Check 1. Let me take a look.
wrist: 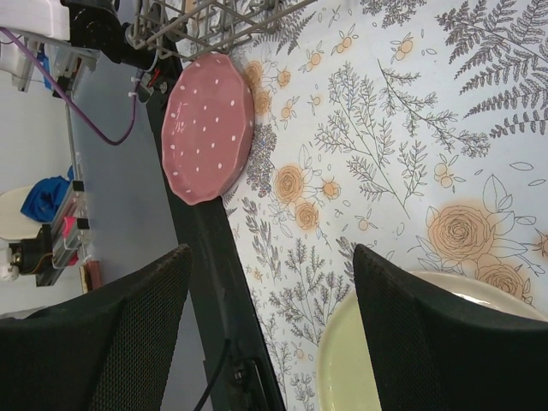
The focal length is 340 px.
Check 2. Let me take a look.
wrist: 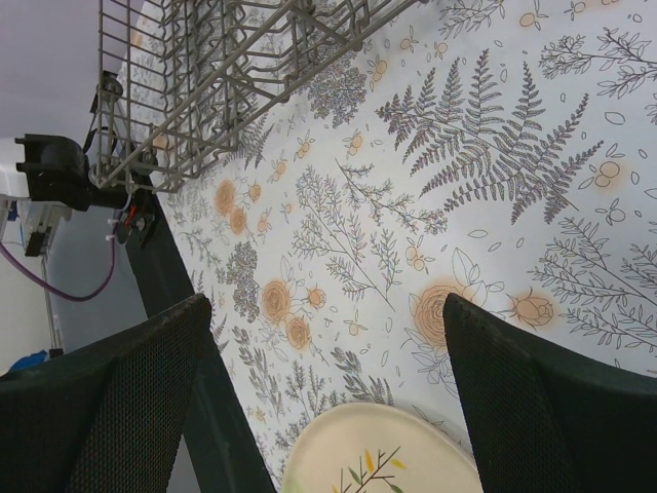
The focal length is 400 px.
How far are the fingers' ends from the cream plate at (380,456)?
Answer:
184 mm
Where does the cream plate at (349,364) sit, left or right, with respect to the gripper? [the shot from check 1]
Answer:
right
